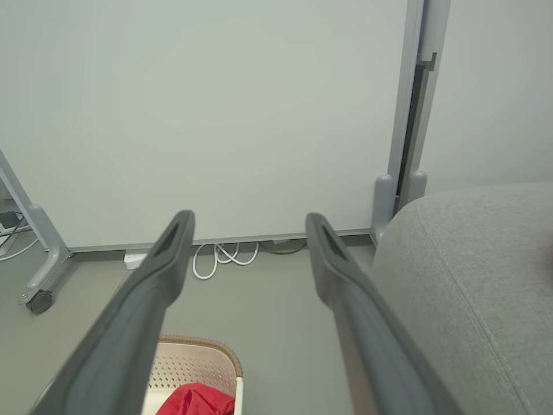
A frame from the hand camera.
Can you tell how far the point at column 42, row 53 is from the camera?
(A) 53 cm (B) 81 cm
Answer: (A)
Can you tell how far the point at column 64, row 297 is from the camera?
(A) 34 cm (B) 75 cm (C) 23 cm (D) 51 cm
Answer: (B)
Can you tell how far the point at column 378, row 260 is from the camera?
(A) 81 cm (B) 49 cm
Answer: (B)
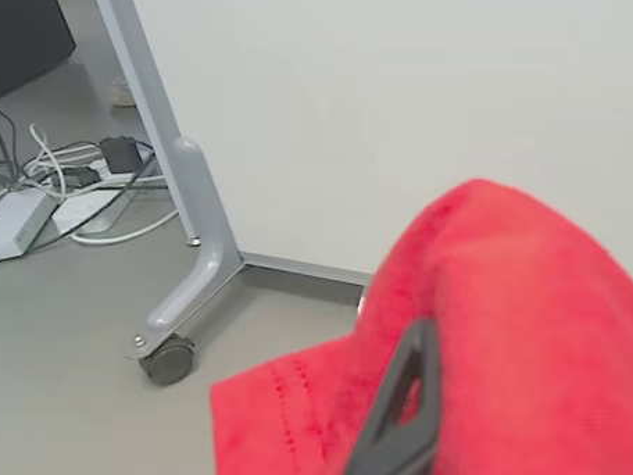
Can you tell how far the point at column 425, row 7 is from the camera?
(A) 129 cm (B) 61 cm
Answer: (B)
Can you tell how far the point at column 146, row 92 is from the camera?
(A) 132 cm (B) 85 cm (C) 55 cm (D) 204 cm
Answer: (B)
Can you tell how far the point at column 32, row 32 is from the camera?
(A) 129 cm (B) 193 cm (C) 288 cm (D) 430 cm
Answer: (B)
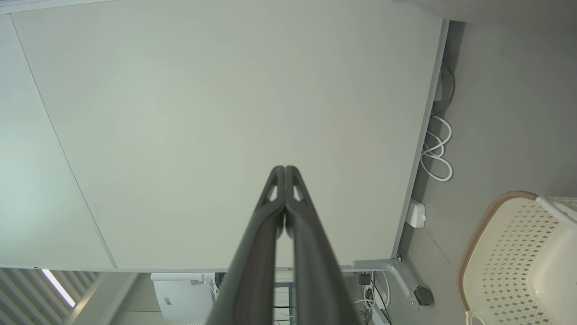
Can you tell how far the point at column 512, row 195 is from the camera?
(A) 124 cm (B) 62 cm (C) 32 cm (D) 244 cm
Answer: (C)
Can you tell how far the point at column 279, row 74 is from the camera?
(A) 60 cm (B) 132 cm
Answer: (A)
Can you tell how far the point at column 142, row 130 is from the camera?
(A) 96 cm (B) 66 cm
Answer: (B)
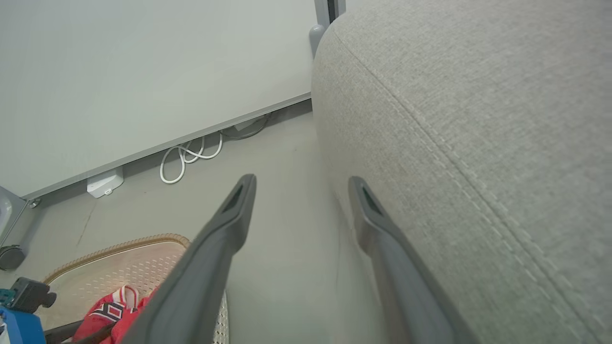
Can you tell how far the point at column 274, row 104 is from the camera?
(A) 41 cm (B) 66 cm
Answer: (B)
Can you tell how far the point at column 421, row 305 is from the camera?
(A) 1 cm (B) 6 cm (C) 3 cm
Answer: (B)
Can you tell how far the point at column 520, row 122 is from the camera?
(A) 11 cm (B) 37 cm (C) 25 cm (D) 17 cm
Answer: (A)
